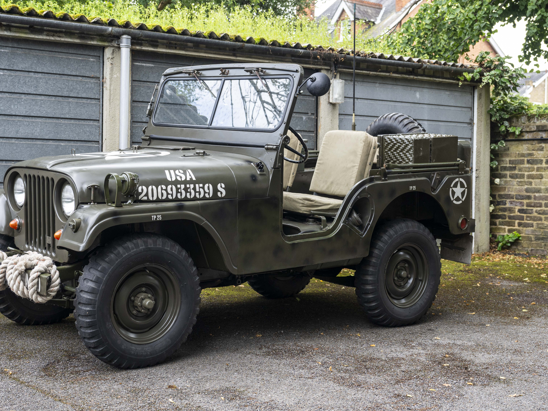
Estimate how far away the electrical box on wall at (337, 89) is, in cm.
896.1
